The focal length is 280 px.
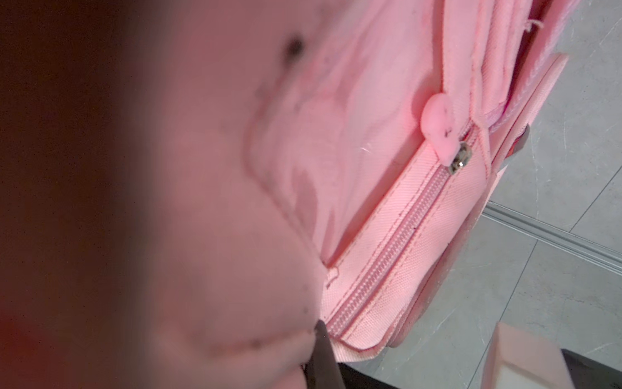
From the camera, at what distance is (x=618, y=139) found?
50.1 centimetres

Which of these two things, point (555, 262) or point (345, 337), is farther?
point (555, 262)

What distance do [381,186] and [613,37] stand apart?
0.52m

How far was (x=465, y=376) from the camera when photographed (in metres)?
0.73

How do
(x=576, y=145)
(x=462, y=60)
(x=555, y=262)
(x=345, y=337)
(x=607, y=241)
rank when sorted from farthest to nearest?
(x=555, y=262) → (x=607, y=241) → (x=576, y=145) → (x=345, y=337) → (x=462, y=60)

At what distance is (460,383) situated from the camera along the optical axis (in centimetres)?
73.4

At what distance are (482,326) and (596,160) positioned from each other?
445 millimetres

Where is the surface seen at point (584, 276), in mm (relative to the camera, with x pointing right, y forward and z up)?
(677, 738, -189)

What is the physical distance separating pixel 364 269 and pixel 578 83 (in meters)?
0.56

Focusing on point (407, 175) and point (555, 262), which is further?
point (555, 262)

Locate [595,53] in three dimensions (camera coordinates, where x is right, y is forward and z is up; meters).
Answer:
(0.417, 0.422, 0.195)

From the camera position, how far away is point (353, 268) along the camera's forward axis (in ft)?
0.41

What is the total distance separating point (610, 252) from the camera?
0.72 meters

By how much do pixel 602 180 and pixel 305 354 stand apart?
769mm

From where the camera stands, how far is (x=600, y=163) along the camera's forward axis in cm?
55.8

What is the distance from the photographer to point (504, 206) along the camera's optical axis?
83.2cm

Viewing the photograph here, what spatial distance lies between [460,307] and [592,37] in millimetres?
635

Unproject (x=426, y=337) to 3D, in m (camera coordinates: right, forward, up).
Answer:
(0.313, 0.799, -0.362)

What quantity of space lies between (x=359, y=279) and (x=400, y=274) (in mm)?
27

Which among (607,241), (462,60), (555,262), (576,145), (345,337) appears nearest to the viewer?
(462,60)

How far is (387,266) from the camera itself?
0.14 m

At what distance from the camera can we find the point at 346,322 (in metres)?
0.14

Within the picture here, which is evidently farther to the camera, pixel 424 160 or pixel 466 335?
pixel 466 335
